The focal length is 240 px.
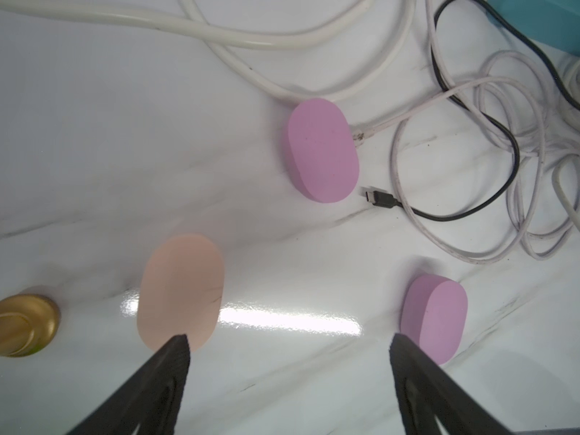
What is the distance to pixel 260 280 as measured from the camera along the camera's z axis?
0.533ft

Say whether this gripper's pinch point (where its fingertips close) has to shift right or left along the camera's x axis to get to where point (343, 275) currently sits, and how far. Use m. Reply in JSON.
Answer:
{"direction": "right", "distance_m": 0.039}

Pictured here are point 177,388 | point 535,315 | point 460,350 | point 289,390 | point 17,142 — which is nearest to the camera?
point 177,388

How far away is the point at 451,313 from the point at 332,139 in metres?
0.15

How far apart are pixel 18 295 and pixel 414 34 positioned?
29.4 cm

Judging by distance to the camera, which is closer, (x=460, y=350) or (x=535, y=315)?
(x=460, y=350)

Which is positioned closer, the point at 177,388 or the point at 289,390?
the point at 177,388

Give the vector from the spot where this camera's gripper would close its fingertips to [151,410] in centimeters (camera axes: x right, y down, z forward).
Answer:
(-4.2, 0.5, -2.2)

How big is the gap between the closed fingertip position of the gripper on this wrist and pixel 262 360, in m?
0.08

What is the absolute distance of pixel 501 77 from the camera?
0.633 ft

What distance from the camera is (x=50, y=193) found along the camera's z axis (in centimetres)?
12.8

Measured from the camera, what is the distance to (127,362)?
0.14m

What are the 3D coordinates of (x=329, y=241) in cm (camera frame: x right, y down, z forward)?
(2.8, 1.6, 17.5)

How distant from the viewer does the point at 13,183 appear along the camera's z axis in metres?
0.12

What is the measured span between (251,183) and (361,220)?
0.278ft

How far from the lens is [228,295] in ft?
0.52

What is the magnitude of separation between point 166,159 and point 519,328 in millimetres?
337

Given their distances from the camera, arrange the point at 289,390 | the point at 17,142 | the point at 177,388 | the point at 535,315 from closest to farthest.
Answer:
the point at 177,388 < the point at 17,142 < the point at 289,390 < the point at 535,315

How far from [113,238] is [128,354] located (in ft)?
0.21

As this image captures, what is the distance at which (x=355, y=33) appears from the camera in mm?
169

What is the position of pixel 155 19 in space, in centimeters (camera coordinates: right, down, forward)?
(-7.4, -10.2, 13.2)

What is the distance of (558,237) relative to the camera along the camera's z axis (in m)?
0.25

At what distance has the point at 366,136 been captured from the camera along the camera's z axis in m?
0.17

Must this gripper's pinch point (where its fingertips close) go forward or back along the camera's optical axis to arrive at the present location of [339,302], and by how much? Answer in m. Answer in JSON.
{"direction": "forward", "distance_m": 0.084}

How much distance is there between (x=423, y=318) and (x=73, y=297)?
0.720ft

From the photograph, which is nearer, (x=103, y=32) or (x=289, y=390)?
(x=103, y=32)

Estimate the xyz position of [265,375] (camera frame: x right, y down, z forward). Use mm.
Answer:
(-17, 100, 168)
